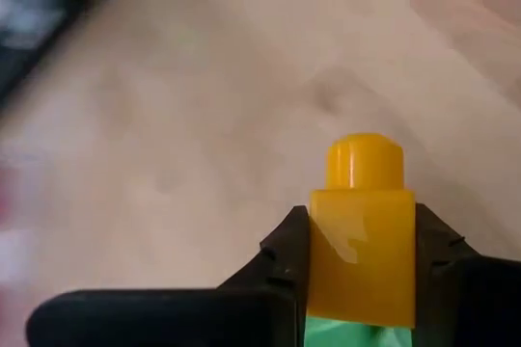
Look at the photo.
Q: Width of the yellow block located at (x=362, y=210) greater than 2 centimetres?
A: yes
Q: What would a ruler say the yellow block located at (x=362, y=210) is, lengthwise? Report lengths in centimetres.
A: Roughly 6.0 centimetres at its longest.
